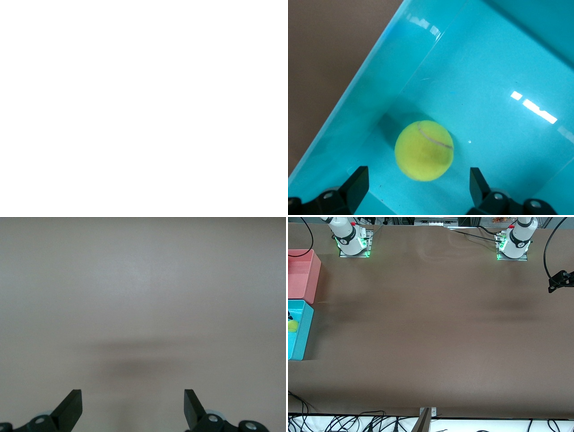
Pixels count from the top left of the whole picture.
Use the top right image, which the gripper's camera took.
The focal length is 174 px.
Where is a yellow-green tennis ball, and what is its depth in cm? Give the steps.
Pixel: (424, 150)
Endpoints: (424, 120), (424, 181)
Size in the image = 181 - 120 = 61 px
Actual size ~ 6.9 cm
Depth = focal length * actual size / size in the image = 174 * 6.9 / 61 = 19.7 cm
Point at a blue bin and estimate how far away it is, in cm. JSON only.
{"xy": [373, 96], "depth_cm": 16.9}
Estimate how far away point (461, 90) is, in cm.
21.3
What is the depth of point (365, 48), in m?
0.22
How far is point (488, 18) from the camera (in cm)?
19.9
